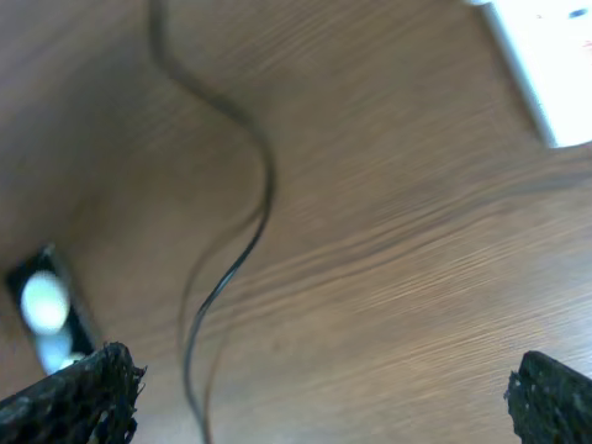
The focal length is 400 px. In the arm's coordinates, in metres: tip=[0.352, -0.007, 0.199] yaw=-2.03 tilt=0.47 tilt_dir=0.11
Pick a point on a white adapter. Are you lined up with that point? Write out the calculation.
White adapter: pixel (582, 45)
Where the gripper would land: (403, 257)
Offset right in the picture ≈ 0.106 m
Offset up in the picture ≈ 0.135 m
Picture right, in the arm's axes = (cos(yaw), sin(yaw)) = (cos(-2.03), sin(-2.03)) = (-0.443, -0.896)
Picture up, in the arm's axes = (-sin(yaw), cos(yaw)) = (0.896, -0.443)
Move = offset right × picture right + offset up × picture up = 0.106 × (-0.443, -0.896) + 0.135 × (0.896, -0.443) = (0.074, -0.155) m
Goal = tip + move = (0.352, -0.007) + (0.074, -0.155) = (0.426, -0.162) m
Distance to move = √(0.074² + (-0.155)²) = 0.172 m
Lined up (within 0.02 m)? 0.172 ≥ 0.02, so no
